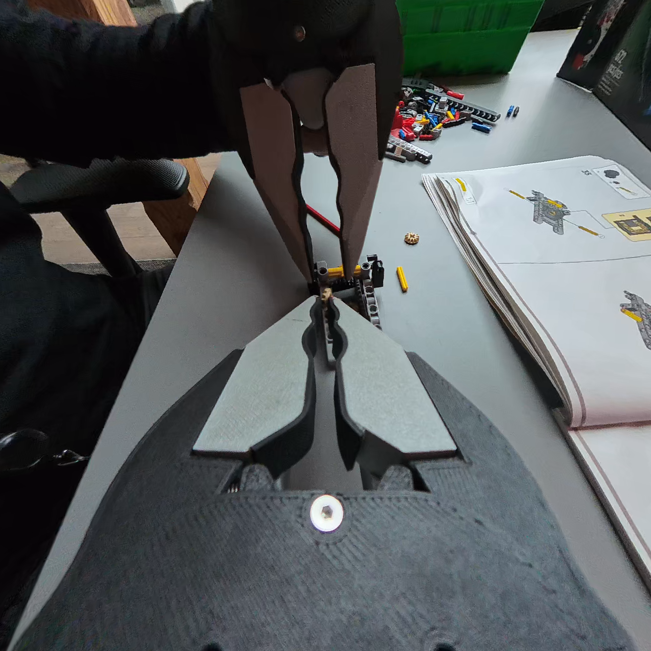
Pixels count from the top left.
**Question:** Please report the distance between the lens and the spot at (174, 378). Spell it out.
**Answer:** one hundred eighty-nine millimetres

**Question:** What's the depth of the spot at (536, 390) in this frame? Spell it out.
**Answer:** one hundred seventy millimetres

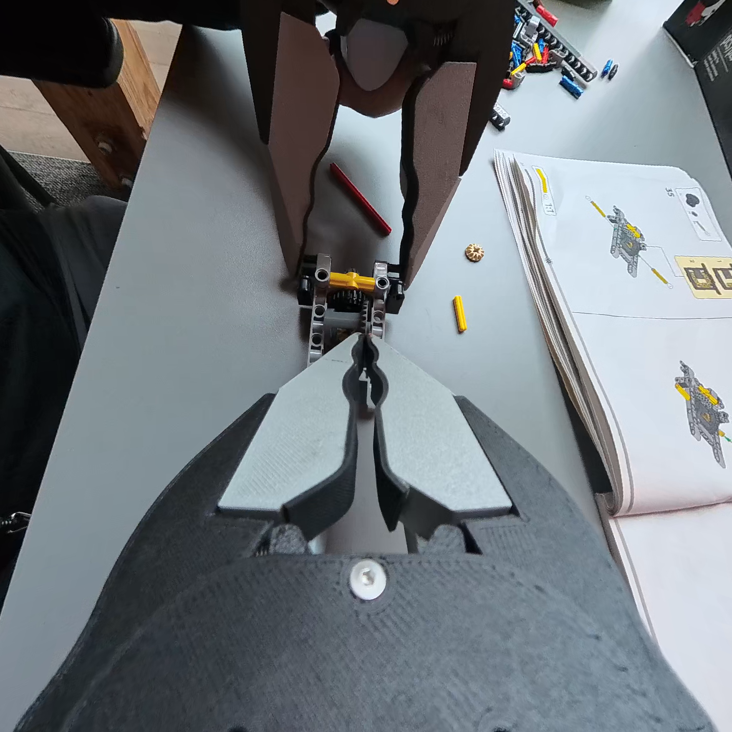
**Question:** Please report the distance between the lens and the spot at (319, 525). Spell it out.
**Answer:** seventy-one millimetres

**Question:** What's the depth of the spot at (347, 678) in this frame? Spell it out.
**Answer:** forty millimetres

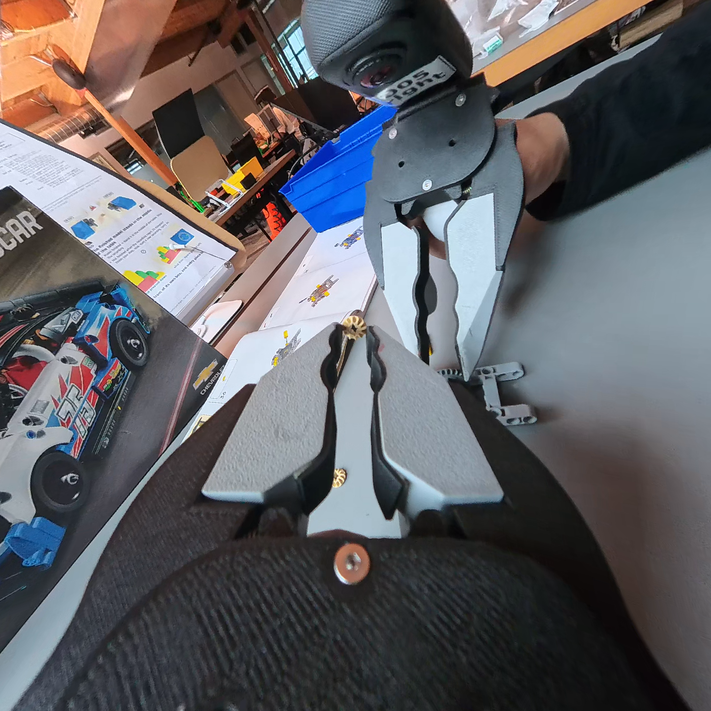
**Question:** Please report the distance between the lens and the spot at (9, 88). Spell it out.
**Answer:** four thousand three hundred ninety-three millimetres

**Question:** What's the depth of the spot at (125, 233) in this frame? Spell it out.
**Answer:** four hundred sixty-seven millimetres

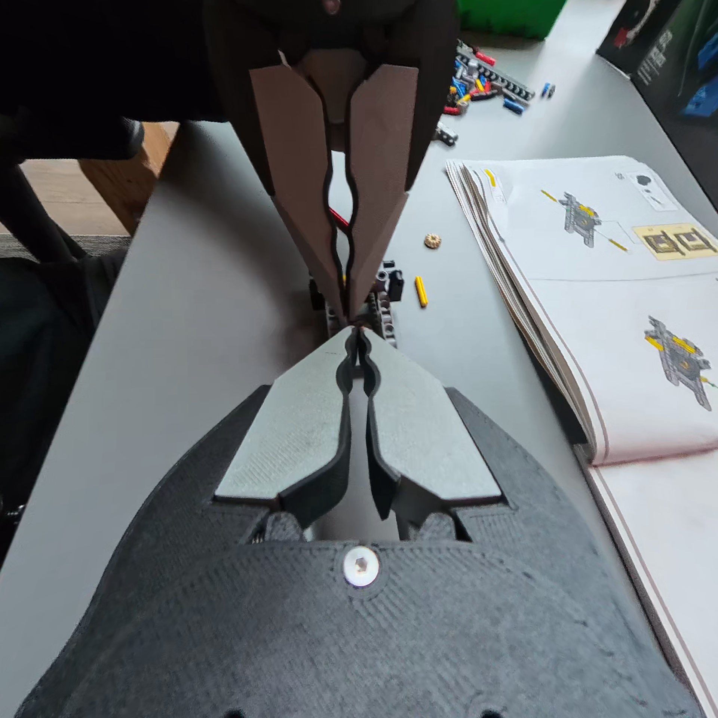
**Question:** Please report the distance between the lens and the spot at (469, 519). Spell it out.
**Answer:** sixty millimetres

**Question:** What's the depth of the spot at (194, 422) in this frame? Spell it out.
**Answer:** one hundred sixty-one millimetres

